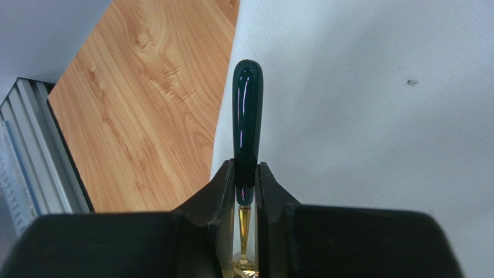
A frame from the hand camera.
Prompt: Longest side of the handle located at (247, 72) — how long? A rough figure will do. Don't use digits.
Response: three inches

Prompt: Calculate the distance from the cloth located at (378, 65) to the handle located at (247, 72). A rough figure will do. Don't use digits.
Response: three inches

